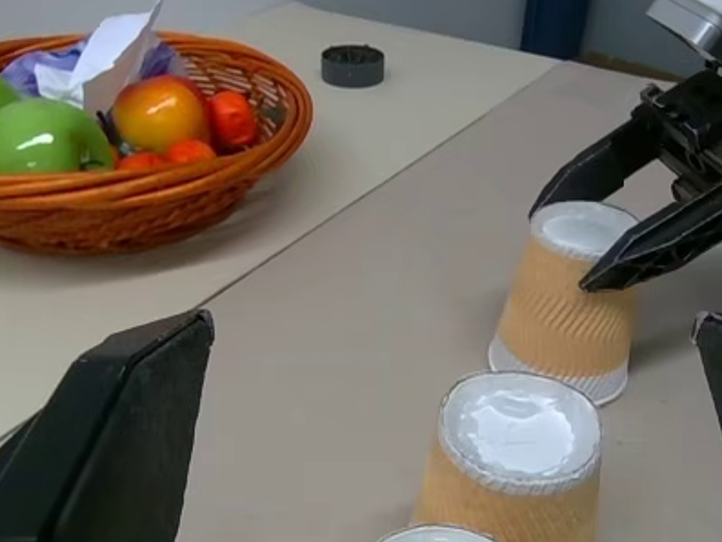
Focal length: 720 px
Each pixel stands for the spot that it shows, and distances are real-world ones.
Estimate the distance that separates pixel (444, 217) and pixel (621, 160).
155 millimeters.
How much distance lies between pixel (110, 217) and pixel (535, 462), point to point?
277 millimeters.
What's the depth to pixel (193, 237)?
466 millimeters.
